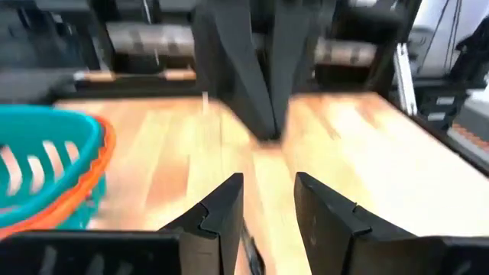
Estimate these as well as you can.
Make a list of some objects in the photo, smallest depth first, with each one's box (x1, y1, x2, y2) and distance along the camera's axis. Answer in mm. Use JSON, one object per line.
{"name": "orange plastic basket", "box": [0, 116, 115, 239], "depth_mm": 188}
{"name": "teal plastic basket", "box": [0, 105, 105, 229], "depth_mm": 280}

